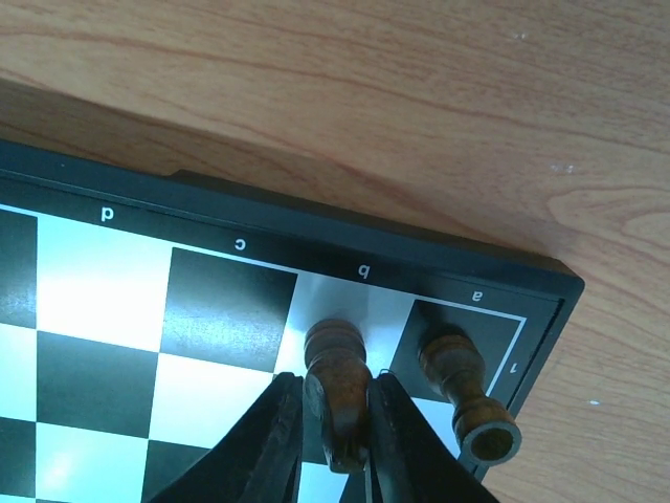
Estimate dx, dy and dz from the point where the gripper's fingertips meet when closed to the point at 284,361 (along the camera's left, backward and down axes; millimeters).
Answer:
(15, -18, -3)

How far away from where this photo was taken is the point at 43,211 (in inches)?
3.75

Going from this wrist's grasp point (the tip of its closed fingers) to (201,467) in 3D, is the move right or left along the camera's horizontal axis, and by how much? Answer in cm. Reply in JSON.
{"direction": "left", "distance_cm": 1.9}

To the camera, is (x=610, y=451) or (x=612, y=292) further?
(x=610, y=451)

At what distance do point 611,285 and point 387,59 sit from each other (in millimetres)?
99

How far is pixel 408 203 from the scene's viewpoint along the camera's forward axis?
0.116m

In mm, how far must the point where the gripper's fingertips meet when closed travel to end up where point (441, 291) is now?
38

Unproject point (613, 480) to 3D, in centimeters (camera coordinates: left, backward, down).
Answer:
(-11.1, -16.2, 9.1)

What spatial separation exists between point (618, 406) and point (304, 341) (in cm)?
12.1

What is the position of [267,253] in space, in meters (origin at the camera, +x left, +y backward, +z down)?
(0.017, -0.102, 0.001)

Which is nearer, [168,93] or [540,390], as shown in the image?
[168,93]

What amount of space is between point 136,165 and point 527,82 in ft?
0.345

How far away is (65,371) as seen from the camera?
11.1 cm

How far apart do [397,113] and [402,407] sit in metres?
0.073

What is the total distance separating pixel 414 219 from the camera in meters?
0.118

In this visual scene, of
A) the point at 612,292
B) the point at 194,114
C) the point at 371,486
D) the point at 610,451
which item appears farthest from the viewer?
the point at 610,451

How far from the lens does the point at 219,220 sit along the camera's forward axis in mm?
98

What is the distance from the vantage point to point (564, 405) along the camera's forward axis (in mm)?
146

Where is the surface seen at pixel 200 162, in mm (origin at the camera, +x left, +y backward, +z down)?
(36, -110, -24)

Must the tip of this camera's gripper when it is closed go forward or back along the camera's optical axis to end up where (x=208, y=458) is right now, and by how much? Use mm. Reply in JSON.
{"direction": "back", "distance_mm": 39}

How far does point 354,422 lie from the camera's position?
83 mm

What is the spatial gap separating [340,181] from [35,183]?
0.073m

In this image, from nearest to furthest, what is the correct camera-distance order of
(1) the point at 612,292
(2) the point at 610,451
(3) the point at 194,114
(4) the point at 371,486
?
1. (4) the point at 371,486
2. (3) the point at 194,114
3. (1) the point at 612,292
4. (2) the point at 610,451

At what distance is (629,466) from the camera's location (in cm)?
15.9

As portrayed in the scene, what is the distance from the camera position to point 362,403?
0.085 meters

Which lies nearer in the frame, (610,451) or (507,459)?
(507,459)
